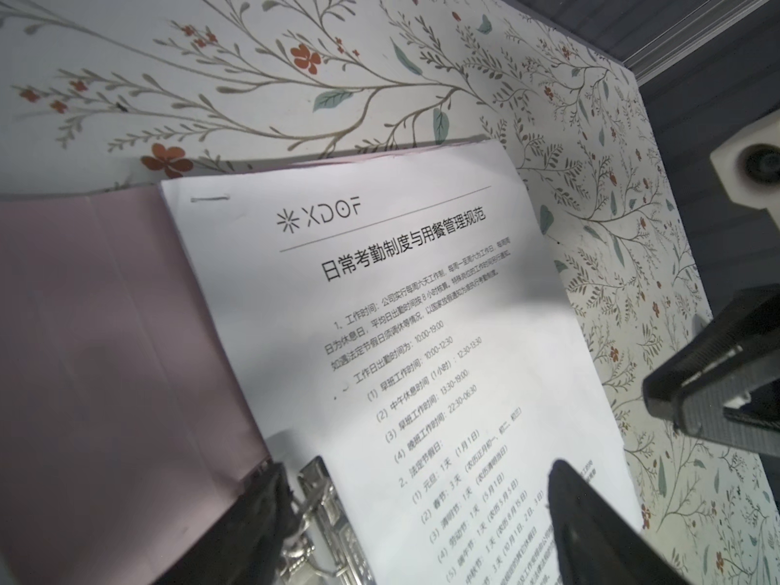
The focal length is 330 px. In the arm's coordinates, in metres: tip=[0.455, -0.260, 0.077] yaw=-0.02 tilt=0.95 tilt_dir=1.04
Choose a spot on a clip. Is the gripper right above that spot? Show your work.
Clip: at (323, 517)
Where the gripper would land: (340, 461)
Error right in the image ≈ -0.005 m
Error up in the image ≈ -0.018 m
Image right, in the arm's axes = (cos(yaw), sin(yaw)) = (cos(-0.02), sin(-0.02)) = (1.000, -0.020)
Image up, in the arm's axes = (-sin(yaw), cos(yaw)) = (0.020, 1.000)
Move = error right × image right + error up × image up = -0.005 × (1.000, -0.020) + (-0.018) × (0.020, 1.000) = (-0.005, -0.018) m
Target = tip + move = (0.455, -0.260) + (-0.005, -0.018) = (0.450, -0.278) m
Distance to move = √((-0.005)² + (-0.018)²) = 0.019 m
Lined up (within 0.02 m)? 0.019 < 0.02, so yes
